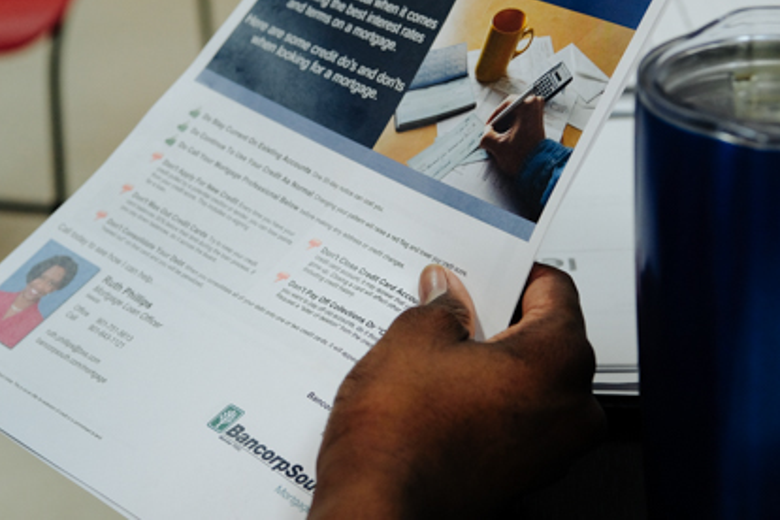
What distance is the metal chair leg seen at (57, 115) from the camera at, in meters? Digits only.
2.02
